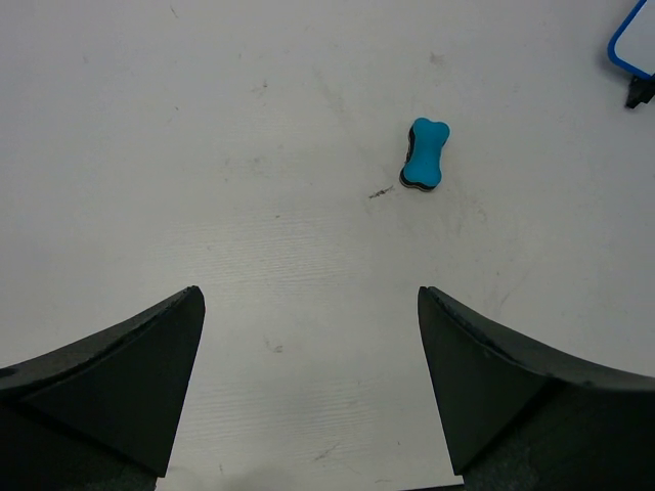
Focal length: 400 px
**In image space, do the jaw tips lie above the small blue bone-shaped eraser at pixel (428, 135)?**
No.

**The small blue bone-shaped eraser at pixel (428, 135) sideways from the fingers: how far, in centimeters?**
10.5 centimeters to the right.

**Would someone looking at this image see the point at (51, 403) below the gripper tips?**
Yes.

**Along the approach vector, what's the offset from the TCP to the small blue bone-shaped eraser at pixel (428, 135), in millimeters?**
Close to 267 millimeters.

